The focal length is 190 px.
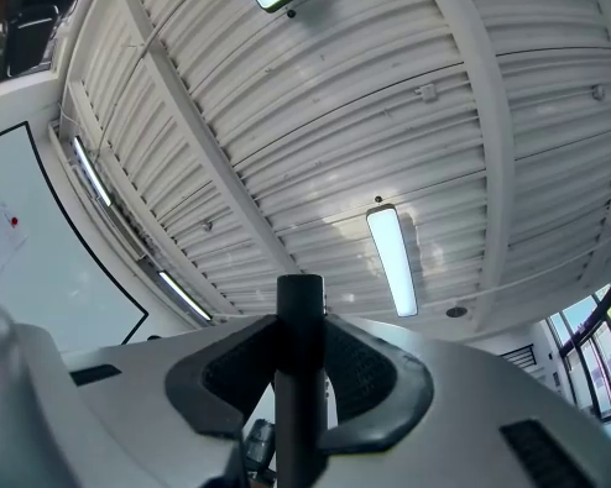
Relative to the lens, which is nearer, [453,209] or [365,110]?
[365,110]

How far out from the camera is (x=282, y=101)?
1.07 meters

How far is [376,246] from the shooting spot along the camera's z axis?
1240 mm

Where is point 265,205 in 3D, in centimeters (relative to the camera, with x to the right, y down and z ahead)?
(-37.3, -35.2, 167.5)

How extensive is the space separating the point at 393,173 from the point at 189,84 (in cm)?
180.3

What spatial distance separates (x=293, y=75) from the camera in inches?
37.13

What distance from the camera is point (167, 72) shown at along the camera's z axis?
36.31 inches

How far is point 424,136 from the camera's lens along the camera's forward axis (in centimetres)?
99.2

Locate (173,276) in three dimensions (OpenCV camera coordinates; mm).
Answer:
(-2478, 660, 3106)

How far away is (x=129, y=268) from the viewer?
2896mm

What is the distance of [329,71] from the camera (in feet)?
2.90

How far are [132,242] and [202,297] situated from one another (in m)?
1.60

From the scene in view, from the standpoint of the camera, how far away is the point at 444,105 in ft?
2.72

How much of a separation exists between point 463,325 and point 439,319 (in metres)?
0.33

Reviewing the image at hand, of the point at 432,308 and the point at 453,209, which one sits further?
the point at 432,308

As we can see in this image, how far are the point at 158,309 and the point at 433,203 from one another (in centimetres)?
489.3

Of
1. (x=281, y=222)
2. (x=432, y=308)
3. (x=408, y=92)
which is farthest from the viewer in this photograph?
(x=432, y=308)

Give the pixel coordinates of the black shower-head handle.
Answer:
(299, 430)
